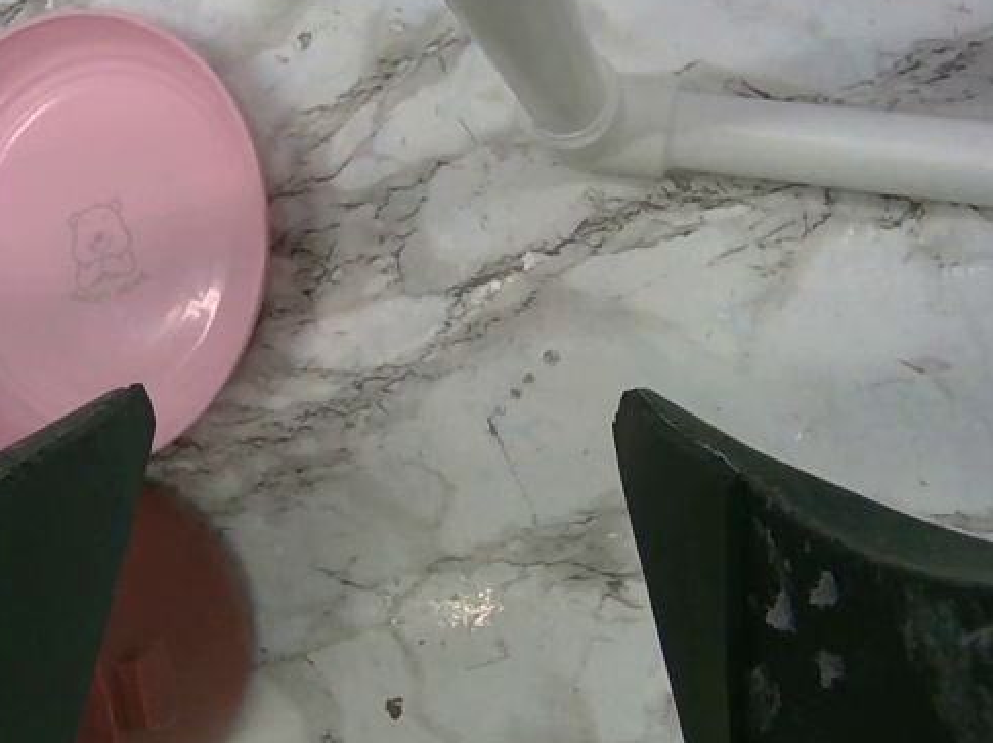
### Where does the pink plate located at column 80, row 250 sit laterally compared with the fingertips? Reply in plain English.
Estimate: 14.6 cm left.

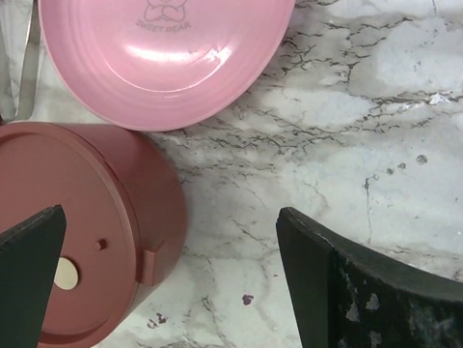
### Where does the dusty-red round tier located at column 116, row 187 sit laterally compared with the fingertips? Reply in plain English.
Estimate: 3.1 cm left.

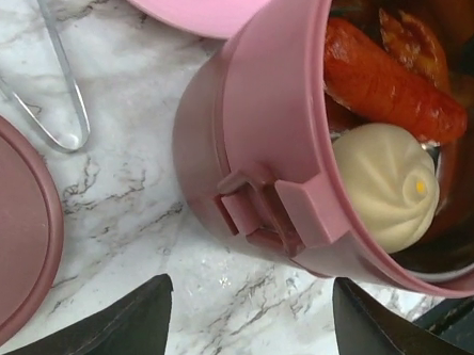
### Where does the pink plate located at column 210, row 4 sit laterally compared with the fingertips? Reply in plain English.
Estimate: 3.2 cm left.

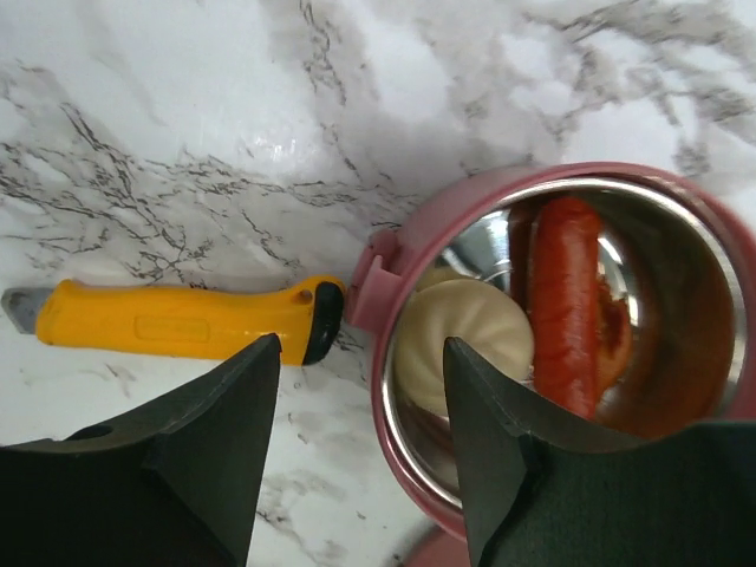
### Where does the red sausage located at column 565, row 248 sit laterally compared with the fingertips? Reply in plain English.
Estimate: 7.9 cm right.

